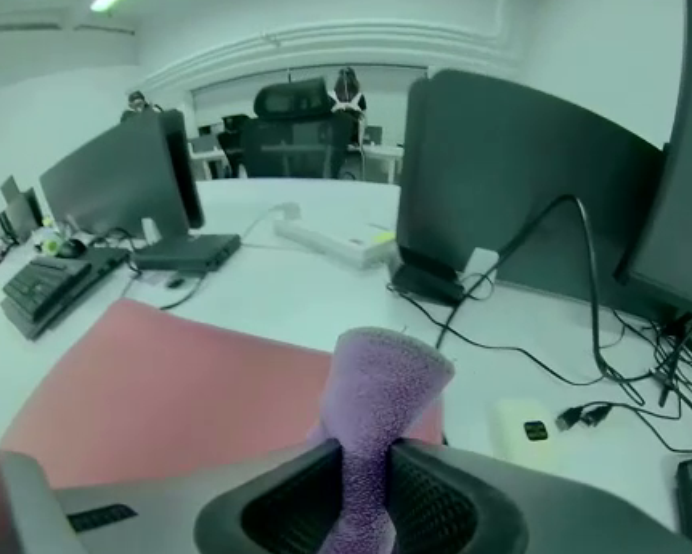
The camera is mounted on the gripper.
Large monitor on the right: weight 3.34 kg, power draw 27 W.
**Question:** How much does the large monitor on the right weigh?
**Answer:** The large monitor on the right weighs 3.34 kg.

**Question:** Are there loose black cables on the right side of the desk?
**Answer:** Yes, several black cables lie on the right side of the desk.

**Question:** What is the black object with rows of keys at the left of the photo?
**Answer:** It is a computer keyboard.

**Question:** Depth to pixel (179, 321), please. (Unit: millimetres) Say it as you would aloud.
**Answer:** two hundred sixty millimetres

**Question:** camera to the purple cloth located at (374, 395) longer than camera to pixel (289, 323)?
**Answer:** no

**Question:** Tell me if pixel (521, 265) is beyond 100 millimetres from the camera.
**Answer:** yes

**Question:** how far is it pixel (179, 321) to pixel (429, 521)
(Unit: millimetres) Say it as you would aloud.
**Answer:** three hundred nine millimetres

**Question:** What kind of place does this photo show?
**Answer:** It shows an office-like room with desks, monitors and a chair.

